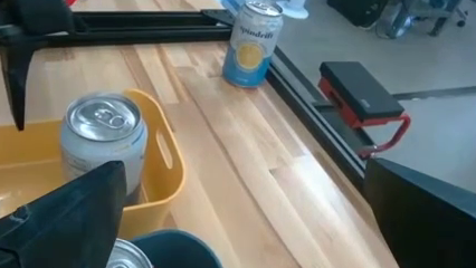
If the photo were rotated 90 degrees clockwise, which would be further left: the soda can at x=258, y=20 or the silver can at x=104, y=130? the silver can
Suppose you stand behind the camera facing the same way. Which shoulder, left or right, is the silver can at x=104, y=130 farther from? right
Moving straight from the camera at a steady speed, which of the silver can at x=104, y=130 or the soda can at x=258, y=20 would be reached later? the soda can
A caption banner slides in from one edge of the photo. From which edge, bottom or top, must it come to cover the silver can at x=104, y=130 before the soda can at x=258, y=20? bottom
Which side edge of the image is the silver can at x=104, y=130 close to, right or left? left
